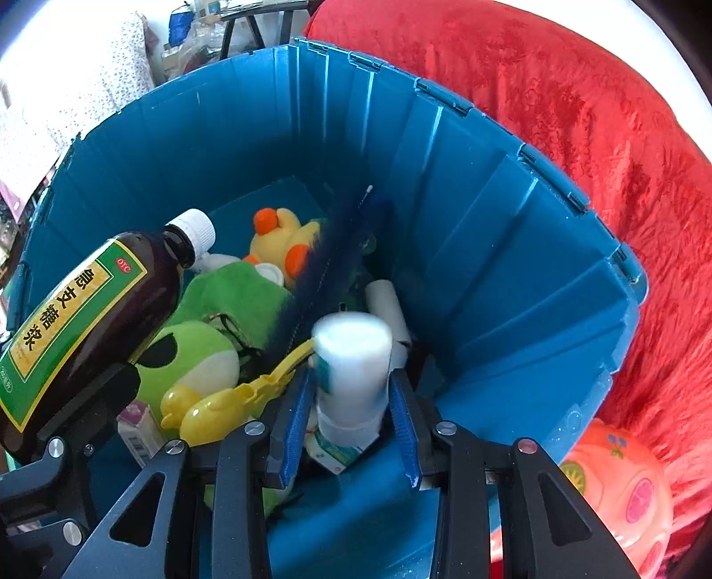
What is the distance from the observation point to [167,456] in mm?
56

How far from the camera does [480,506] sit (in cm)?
4.5

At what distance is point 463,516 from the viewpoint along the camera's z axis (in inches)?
1.69

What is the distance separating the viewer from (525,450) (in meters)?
0.06

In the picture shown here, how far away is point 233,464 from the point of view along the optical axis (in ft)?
0.19

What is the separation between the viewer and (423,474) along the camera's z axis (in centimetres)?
6.1

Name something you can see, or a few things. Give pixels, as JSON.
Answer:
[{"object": "white bottle", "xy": [352, 356]}, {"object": "green plush", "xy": [195, 356]}]

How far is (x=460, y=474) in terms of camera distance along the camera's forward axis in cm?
5.5

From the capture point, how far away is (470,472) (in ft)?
0.18
